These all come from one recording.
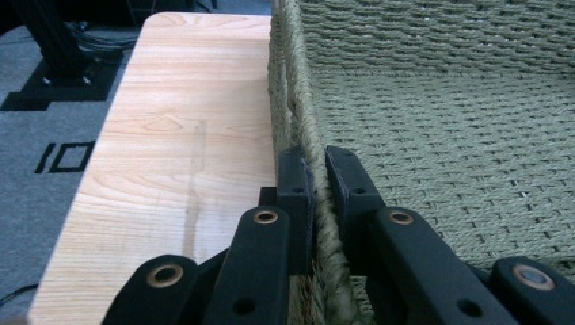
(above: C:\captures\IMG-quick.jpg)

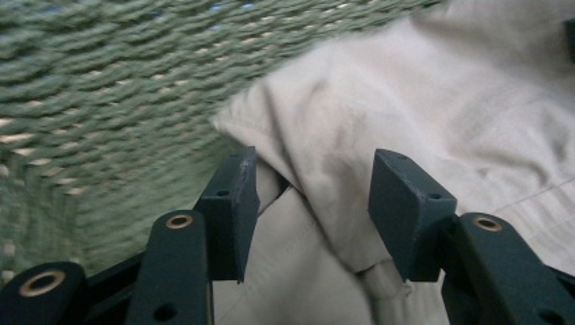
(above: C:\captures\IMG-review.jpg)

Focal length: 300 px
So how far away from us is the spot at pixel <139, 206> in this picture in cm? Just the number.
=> 17
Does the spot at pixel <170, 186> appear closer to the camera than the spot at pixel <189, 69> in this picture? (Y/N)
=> N.
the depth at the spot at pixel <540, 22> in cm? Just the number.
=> 18
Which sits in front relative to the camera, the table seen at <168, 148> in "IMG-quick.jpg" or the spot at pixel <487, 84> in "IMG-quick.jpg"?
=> table seen at <168, 148> in "IMG-quick.jpg"
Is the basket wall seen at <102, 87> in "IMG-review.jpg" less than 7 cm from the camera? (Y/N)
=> N.
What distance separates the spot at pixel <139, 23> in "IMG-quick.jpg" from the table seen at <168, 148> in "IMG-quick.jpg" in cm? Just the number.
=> 128
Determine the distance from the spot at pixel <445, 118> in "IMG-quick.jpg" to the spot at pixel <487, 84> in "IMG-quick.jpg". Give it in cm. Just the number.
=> 7
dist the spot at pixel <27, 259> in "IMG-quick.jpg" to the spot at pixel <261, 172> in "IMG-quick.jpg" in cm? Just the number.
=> 85
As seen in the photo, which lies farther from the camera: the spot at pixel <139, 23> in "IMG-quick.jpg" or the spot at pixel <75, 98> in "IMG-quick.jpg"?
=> spot at pixel <139, 23> in "IMG-quick.jpg"
